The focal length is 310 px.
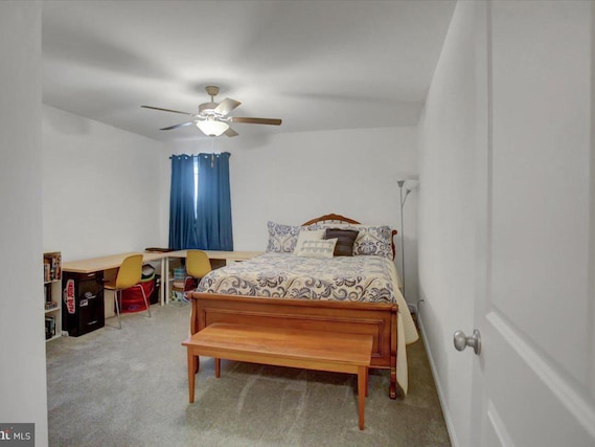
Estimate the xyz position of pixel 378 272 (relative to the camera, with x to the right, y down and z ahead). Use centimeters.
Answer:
(67, 41, 260)

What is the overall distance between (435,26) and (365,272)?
5.90ft

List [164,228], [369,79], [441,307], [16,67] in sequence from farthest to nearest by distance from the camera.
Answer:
[164,228] → [369,79] → [441,307] → [16,67]

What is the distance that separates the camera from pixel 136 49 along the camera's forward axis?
7.28ft

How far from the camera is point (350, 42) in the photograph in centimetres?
212

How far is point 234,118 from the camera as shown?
116 inches

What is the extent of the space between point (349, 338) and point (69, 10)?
2.67m

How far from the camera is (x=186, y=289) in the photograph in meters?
4.52

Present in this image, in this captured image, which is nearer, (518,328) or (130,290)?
(518,328)

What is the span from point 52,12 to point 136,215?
3227 mm

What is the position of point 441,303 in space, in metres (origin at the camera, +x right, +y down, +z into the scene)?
(1.02, 0.56, 2.20)

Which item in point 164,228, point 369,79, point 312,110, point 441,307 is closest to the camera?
point 441,307

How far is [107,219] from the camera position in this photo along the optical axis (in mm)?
4175

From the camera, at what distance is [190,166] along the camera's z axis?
4887mm

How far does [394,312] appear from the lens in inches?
86.3

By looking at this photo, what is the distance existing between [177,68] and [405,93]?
2075mm

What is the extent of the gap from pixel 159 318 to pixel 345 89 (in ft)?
11.1

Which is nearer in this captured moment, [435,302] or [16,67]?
[16,67]

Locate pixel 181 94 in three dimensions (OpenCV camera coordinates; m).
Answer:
(-1.15, -1.27, 3.08)

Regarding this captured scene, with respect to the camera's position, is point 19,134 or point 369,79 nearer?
point 19,134

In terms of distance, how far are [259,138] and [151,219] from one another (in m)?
2.16

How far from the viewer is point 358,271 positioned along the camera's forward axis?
268 centimetres

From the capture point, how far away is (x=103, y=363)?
2681 mm
